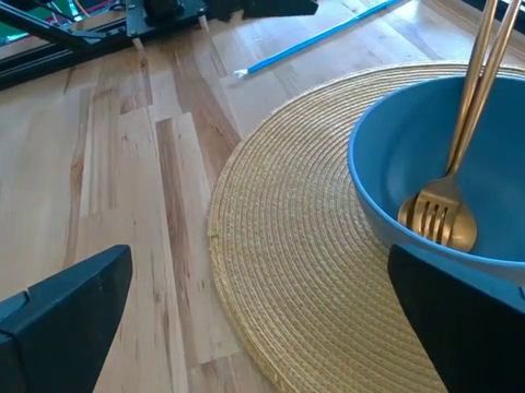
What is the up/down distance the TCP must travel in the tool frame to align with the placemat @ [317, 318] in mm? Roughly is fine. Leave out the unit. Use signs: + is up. -101
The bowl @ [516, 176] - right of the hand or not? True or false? True.
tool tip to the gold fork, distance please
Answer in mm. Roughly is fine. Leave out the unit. 182
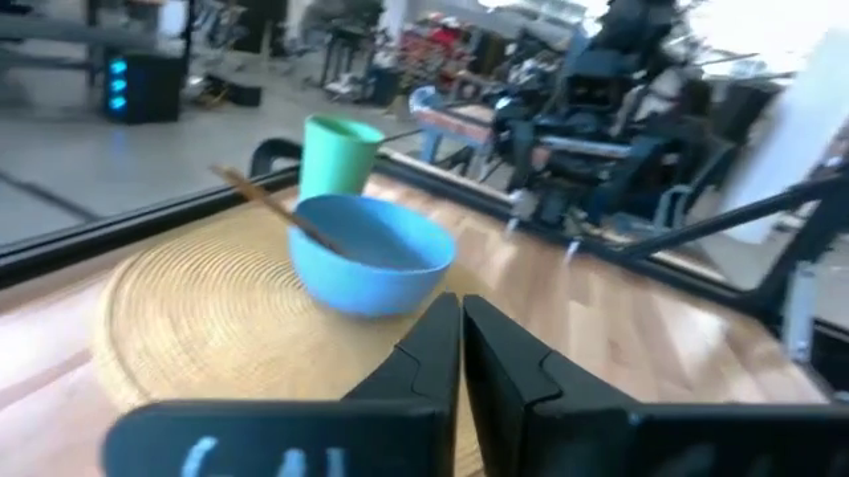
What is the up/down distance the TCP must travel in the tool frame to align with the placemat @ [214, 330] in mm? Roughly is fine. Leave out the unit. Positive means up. -119
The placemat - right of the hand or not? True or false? False.
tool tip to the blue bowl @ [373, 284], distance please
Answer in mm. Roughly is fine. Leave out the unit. 240
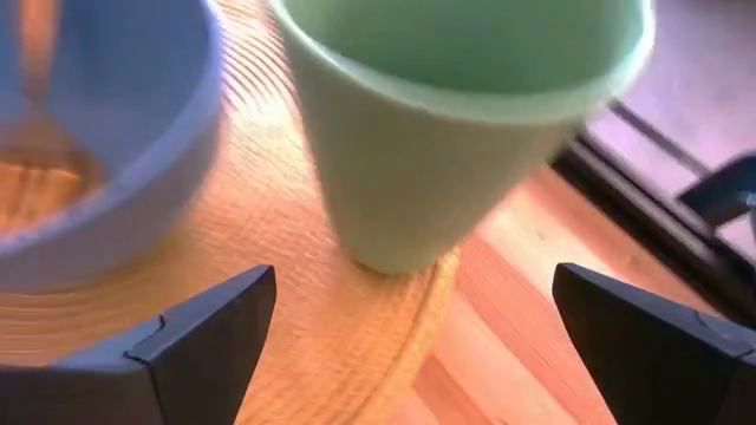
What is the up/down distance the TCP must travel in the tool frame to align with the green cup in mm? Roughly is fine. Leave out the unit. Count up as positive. +50
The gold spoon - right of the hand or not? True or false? False.
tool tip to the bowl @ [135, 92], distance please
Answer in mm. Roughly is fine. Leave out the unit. 155
